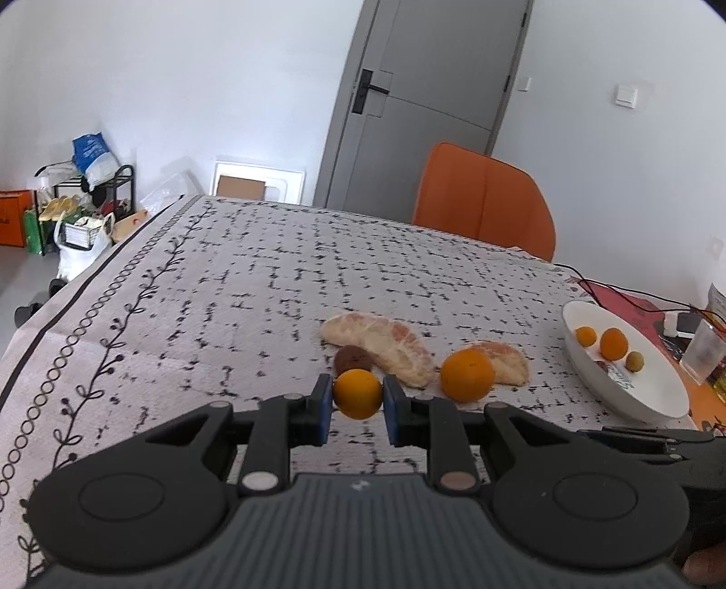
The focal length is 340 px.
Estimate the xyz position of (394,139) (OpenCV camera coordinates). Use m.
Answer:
(0.169, -0.819, 1.551)

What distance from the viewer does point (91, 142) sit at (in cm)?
113.1

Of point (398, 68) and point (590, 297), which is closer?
point (590, 297)

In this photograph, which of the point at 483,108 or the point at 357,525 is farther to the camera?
the point at 483,108

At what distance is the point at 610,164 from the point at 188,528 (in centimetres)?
134.8

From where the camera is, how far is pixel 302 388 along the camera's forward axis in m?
0.21

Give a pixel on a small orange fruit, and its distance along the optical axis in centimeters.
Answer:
(357, 393), 13.3 centimeters

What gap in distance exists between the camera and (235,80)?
50.30 inches

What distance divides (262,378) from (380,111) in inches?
63.36

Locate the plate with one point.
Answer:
[654,403]

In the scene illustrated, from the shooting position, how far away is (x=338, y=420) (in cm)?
19.2

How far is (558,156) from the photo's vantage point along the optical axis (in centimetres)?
114.4

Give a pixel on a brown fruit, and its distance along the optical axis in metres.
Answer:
[353, 359], 0.215 metres

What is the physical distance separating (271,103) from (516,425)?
1693 mm

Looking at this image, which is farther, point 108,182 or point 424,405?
point 108,182

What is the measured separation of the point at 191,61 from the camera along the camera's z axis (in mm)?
1169

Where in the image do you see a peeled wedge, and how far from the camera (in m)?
(379,347), 0.242 m

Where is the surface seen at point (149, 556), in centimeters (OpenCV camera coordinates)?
(-3.3, 4.0, 3.4)

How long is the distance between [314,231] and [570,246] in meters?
1.09

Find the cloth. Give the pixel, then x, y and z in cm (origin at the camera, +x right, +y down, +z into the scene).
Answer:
(254, 290), at (-8.9, -1.0, 27.6)

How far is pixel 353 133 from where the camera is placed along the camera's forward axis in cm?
151.1

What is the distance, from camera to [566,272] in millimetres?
563
